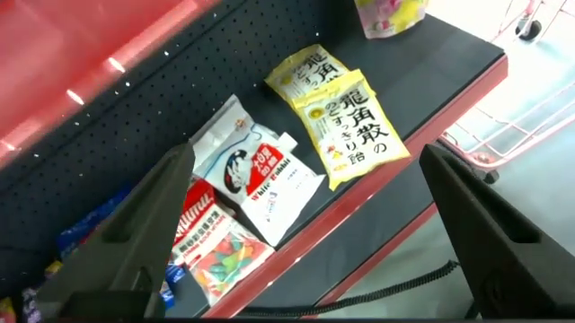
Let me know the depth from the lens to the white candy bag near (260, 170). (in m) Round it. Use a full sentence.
The distance between the lens and the white candy bag near (260, 170) is 0.48 meters.
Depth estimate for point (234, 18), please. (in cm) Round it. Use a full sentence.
In camera coordinates, point (234, 18) has a depth of 48 centimeters.
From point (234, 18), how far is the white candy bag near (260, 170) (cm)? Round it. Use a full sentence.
The estimated distance from the white candy bag near (260, 170) to point (234, 18) is 26 centimeters.
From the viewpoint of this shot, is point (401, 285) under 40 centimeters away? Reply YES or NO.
NO.
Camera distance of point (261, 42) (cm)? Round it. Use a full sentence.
The depth of point (261, 42) is 55 centimeters.
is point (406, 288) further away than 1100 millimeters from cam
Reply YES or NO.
NO.
